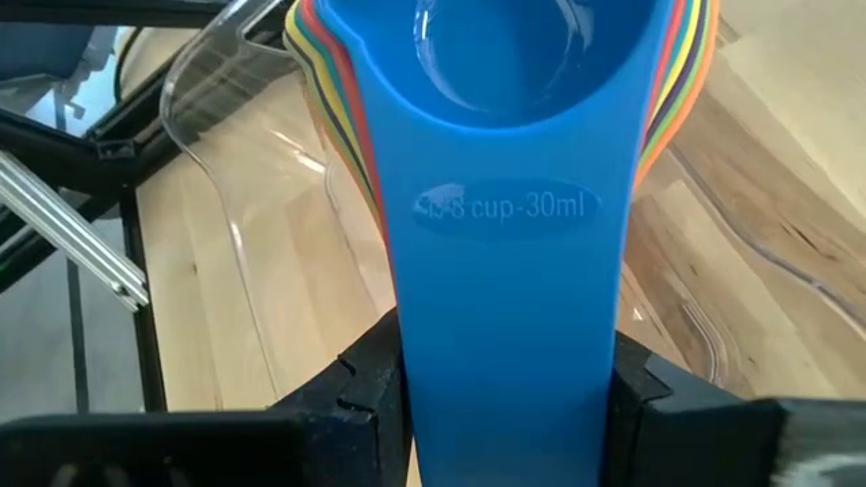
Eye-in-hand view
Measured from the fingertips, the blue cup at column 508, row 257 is 4.4cm away.
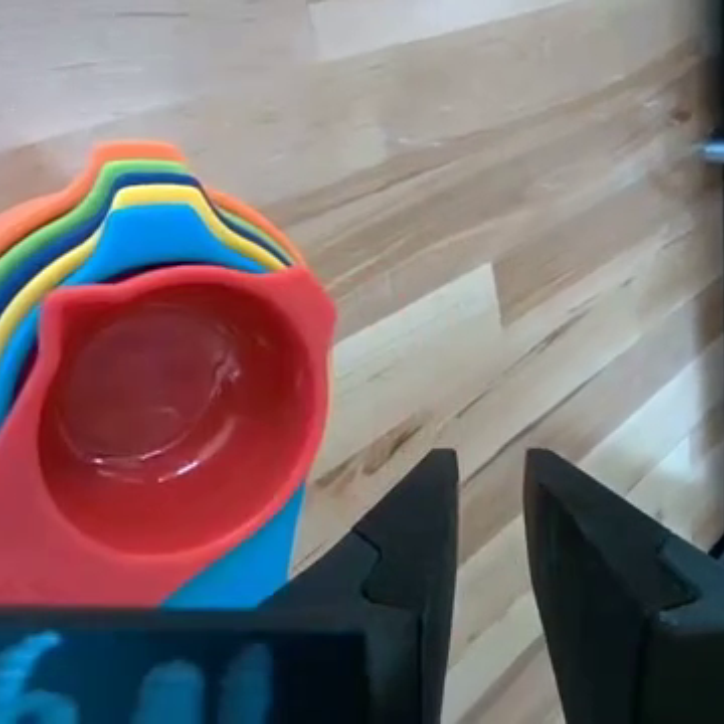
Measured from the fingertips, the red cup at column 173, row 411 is 7.8cm away.
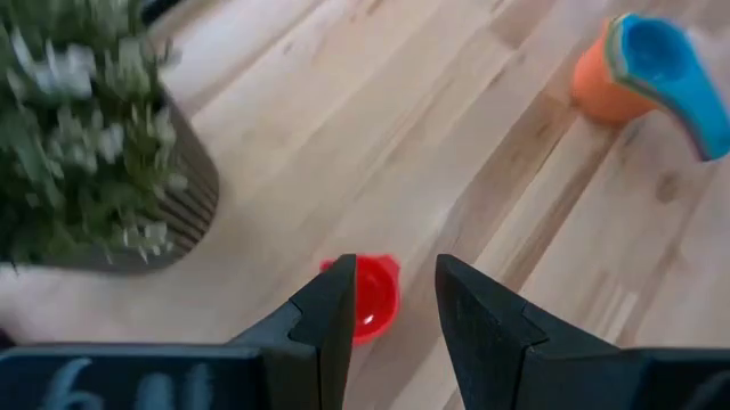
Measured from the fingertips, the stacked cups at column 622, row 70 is 31.3cm away.
